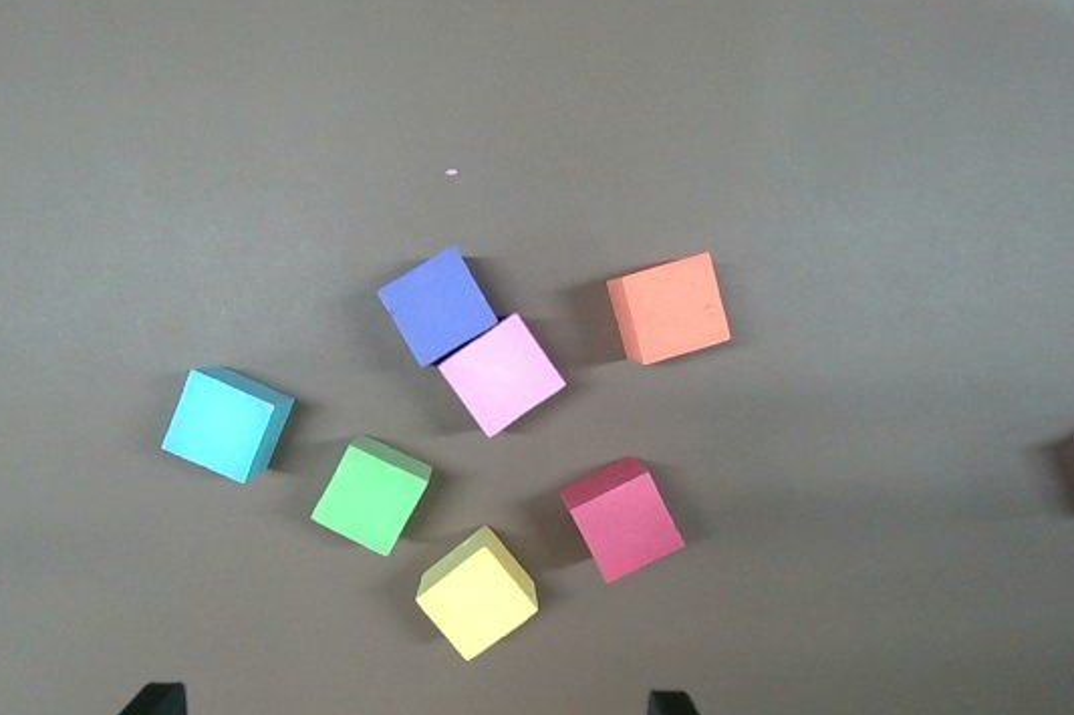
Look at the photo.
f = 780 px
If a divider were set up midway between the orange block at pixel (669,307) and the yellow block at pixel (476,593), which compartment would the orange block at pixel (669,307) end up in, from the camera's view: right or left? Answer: right
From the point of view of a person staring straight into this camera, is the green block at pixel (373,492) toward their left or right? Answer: right
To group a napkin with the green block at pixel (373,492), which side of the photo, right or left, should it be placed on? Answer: left
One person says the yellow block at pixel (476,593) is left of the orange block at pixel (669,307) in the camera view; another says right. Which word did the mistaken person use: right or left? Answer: right
